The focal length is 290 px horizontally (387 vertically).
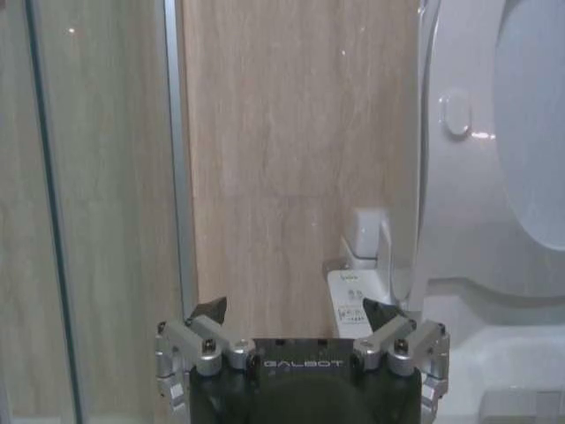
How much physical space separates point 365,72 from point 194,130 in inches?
16.78

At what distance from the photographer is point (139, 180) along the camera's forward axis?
2.307 ft

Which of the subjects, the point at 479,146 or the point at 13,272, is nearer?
the point at 479,146

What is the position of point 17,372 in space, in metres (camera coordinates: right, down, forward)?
(-0.727, 0.319, 0.770)

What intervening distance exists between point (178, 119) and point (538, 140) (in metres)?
0.691

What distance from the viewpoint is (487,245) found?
1.257ft

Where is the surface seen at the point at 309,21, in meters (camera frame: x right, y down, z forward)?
(0.053, -0.341, 0.673)

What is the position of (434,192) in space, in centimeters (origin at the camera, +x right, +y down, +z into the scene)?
(19.0, -2.2, 36.8)

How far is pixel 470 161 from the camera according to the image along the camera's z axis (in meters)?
0.362

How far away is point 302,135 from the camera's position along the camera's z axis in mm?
701

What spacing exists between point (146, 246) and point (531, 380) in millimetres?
774

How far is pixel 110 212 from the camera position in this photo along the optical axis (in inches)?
28.13

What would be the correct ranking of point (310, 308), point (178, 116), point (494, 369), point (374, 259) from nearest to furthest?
point (494, 369) → point (374, 259) → point (178, 116) → point (310, 308)

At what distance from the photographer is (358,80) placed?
68.7cm

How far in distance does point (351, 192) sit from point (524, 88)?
363mm

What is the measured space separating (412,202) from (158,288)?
621mm

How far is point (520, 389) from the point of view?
1.280ft

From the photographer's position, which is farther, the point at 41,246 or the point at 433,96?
the point at 41,246

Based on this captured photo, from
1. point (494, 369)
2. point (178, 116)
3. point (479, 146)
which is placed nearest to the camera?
point (479, 146)

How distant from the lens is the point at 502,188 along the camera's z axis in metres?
0.363

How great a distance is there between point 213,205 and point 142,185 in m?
0.176

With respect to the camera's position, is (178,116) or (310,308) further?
(310,308)

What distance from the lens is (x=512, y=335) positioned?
1.420 ft
